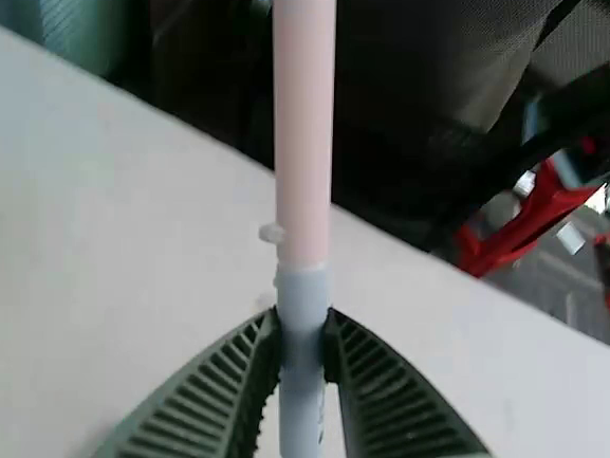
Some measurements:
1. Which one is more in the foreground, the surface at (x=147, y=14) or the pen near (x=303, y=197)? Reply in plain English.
Closer: the pen near (x=303, y=197)
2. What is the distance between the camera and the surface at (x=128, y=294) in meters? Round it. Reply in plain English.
Roughly 0.36 m from the viewpoint.
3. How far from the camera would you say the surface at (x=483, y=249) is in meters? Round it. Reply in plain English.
The camera is 1.40 m from the surface at (x=483, y=249).
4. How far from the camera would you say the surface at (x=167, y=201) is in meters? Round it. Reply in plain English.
It's 0.41 m away.
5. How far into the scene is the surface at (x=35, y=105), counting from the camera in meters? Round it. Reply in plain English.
Looks like 0.41 m.
